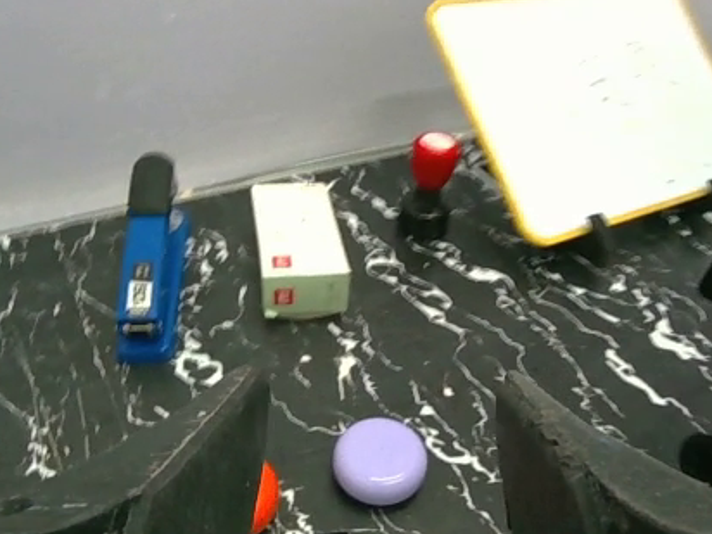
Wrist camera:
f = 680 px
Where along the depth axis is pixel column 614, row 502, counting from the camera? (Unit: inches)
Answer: 3.0 inches.
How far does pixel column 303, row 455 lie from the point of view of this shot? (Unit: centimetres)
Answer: 36.6 centimetres.
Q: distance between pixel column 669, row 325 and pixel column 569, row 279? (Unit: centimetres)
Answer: 7.9 centimetres.
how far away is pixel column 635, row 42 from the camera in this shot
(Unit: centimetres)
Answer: 60.5 centimetres.
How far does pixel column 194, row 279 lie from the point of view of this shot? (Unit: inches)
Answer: 18.6 inches.
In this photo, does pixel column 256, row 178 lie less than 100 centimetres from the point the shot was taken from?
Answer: Yes.
